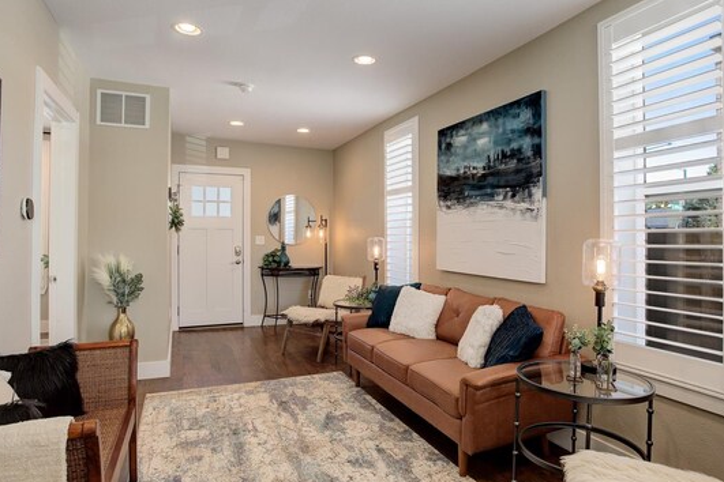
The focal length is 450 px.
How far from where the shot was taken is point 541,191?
2.88 m

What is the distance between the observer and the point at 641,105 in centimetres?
227

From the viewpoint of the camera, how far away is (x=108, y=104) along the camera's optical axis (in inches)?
158

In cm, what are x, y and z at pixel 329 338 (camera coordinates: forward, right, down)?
(561, -39, 120)

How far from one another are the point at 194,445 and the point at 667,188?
2984mm

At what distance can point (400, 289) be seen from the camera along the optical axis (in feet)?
13.3

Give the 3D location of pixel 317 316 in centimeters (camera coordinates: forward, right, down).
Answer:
(486, -47, 81)

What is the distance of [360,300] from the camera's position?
465cm

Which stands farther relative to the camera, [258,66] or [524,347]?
[258,66]

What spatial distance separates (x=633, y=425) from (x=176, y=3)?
3432 millimetres

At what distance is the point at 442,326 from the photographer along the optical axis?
352cm

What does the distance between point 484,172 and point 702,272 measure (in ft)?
5.54

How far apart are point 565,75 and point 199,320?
17.8ft

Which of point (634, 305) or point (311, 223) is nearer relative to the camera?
point (634, 305)

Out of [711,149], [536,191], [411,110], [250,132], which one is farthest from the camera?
[250,132]

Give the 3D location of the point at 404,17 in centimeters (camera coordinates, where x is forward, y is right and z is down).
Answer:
(270, 26, -135)

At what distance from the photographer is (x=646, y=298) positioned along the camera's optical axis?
2.26 metres

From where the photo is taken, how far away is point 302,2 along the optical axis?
8.43 ft

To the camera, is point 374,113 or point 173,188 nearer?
point 374,113

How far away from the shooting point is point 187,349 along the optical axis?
520 cm

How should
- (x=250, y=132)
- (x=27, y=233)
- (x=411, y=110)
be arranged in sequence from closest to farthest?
(x=27, y=233) < (x=411, y=110) < (x=250, y=132)

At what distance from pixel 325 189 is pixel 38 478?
19.3ft

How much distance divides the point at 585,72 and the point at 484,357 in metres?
1.81
